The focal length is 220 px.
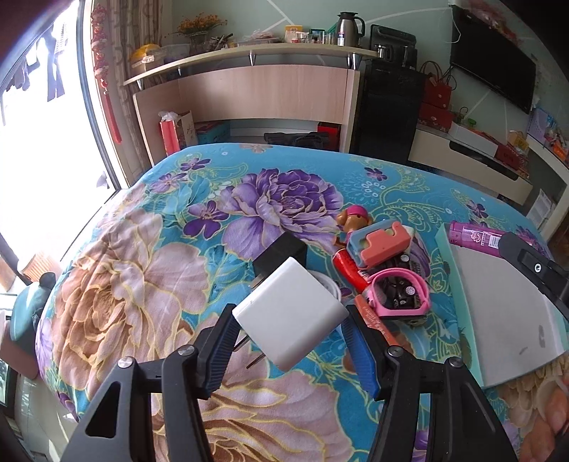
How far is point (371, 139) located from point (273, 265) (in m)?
1.253

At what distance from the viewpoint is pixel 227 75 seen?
3.495ft

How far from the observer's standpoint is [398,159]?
3.808 feet

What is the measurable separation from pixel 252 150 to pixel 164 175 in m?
0.197

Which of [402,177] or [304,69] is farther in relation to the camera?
[304,69]

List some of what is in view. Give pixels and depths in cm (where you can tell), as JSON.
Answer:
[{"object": "black cabinet", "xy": [388, 107], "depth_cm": 94.0}, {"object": "red stick", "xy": [350, 272], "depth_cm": 22.2}, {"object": "white plug charger", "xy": [290, 309], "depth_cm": 9.6}, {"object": "toy dog", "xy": [354, 217], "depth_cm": 25.3}, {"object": "black adapter", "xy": [281, 254]}]

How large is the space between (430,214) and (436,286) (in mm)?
149

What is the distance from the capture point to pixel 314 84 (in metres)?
1.064

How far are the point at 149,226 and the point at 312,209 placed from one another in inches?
9.51

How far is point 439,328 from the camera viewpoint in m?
0.188

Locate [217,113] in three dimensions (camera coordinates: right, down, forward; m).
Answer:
(-0.519, -0.998, 1.295)

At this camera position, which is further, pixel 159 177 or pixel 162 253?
pixel 159 177

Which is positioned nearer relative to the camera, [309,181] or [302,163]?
[309,181]

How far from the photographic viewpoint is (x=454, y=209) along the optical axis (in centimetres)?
32.6

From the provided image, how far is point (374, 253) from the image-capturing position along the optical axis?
0.677 ft

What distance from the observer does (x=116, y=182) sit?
3.746ft

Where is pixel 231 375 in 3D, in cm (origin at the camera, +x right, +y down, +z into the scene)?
(-5.0, 10.8, 16.3)

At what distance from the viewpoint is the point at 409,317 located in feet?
0.569
